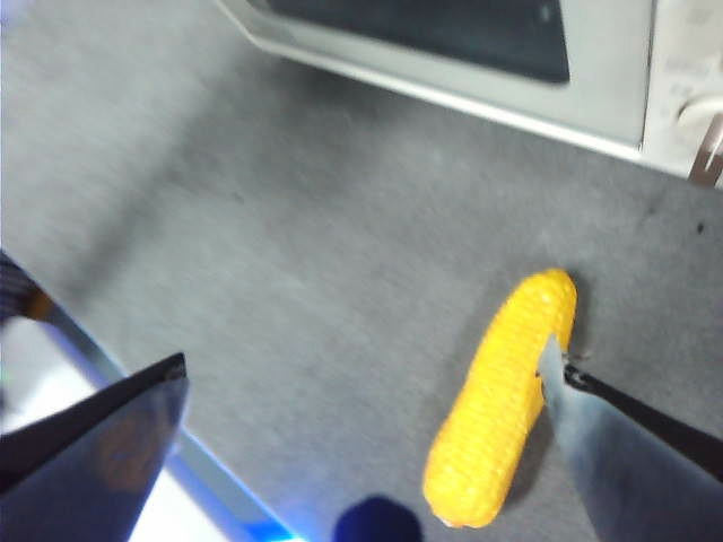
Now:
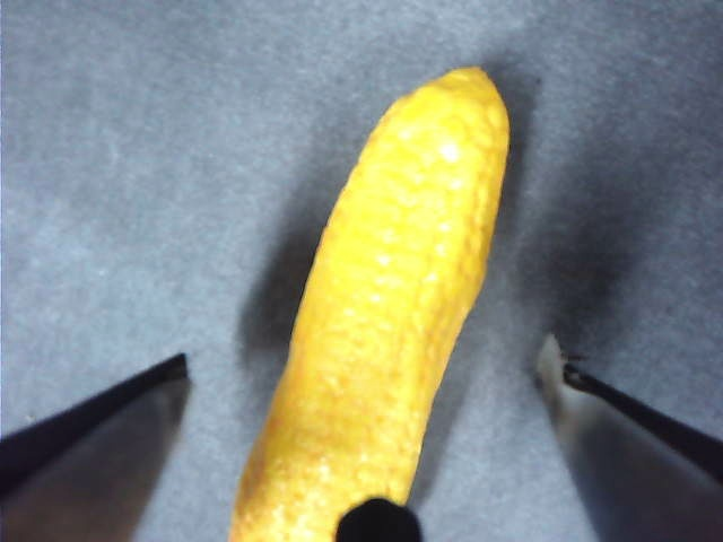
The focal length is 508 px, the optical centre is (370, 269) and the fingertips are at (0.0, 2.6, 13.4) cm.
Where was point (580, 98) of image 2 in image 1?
[616, 288]
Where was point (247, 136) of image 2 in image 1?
[452, 292]
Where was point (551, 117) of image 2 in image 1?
[602, 295]
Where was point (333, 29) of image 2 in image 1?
[500, 252]
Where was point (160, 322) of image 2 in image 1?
[397, 377]
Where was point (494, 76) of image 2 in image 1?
[572, 274]
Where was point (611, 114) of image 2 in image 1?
[632, 296]
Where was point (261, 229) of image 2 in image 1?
[453, 333]
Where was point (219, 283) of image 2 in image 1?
[429, 360]
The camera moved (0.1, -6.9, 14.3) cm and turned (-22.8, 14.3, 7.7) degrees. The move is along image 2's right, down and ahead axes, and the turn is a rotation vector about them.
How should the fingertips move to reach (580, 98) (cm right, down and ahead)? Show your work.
Match in image 1: (616, 288)
Lens distortion: small
Corrected for the turn = (616, 288) rotated by (22.8, -14.3, -7.7) degrees = (472, 59)
Disparity in x = 472 - 580 = -108 px
Pixels from centre = 472 - 370 = 102 px
Depth = (focal length · move right - pixels from centre · move ahead) / disparity = (508 · 0.1 - 102 · 14.3) / (-108) = (50.8 - 1458.6) / (-108) = -1407.8 / (-108) = 13.0 cm
Right of the camera = (x - centre x) · depth / focal length = (580 - 370) · 13.0 / 508 = 5.4 cm
Down from the camera = (y - centre y) · depth / focal length = (98 - 269) · 13.0 / 508 = -4.4 cm
From the fingertips = (right, down, depth) - fingertips = (5.4, -4.4, 13.0) - (0.0, 2.6, 13.4) = (5.4, -7.0, -0.4) cm
Would closing now pinch that exact spot? no
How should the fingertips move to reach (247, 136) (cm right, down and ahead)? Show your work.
Match in image 1: (452, 292)
Lens distortion: small
Corrected for the turn = (452, 292) rotated by (22.8, -14.3, -7.7) degrees = (312, 79)
Disparity in x = 312 - 247 = 65 px
Pixels from centre = 312 - 370 = -58 px
Depth = (focal length · move right - pixels from centre · move ahead) / disparity = (508 · 0.1 - (-58) · 14.3) / 65 = (50.8 - (-829.4)) / 65 = 880.2 / 65 = 13.5 cm
Right of the camera = (x - centre x) · depth / focal length = (247 - 370) · 13.5 / 508 = -3.3 cm
Down from the camera = (y - centre y) · depth / focal length = (136 - 269) · 13.5 / 508 = -3.5 cm
From the fingertips = (right, down, depth) - fingertips = (-3.3, -3.5, 13.5) - (0.0, 2.6, 13.4) = (-3.3, -6.1, 0.1) cm
Would closing now pinch that exact spot? no
